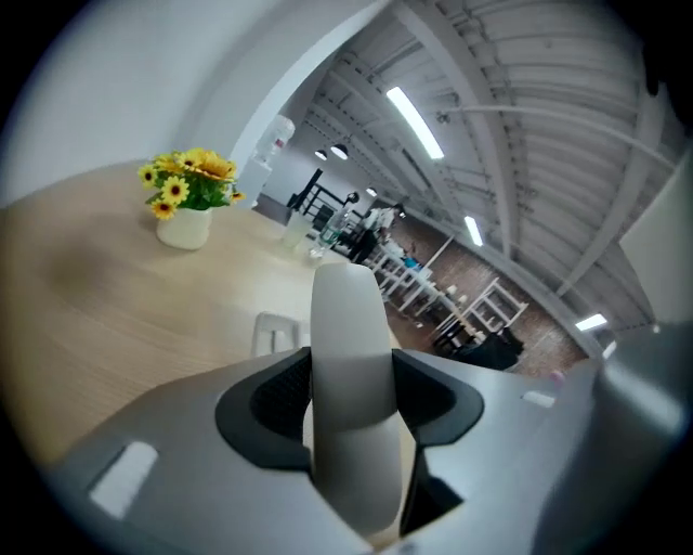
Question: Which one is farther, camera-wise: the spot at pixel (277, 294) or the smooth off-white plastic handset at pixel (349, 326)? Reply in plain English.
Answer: As for the spot at pixel (277, 294) and the smooth off-white plastic handset at pixel (349, 326), the farther away is the spot at pixel (277, 294).

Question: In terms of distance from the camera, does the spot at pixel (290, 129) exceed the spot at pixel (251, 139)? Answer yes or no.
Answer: Yes.

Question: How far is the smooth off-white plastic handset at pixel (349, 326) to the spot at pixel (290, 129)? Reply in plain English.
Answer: The distance of the smooth off-white plastic handset at pixel (349, 326) from the spot at pixel (290, 129) is about 182.7cm.

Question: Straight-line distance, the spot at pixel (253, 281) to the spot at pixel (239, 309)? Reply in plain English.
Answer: The distance from the spot at pixel (253, 281) to the spot at pixel (239, 309) is 8.3cm.

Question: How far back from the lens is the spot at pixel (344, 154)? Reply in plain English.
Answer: The estimated depth of the spot at pixel (344, 154) from the camera is 373.4cm.

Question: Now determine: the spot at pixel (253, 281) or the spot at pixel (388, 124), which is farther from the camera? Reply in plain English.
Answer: For the spot at pixel (253, 281) versus the spot at pixel (388, 124), the deeper object is the spot at pixel (388, 124).

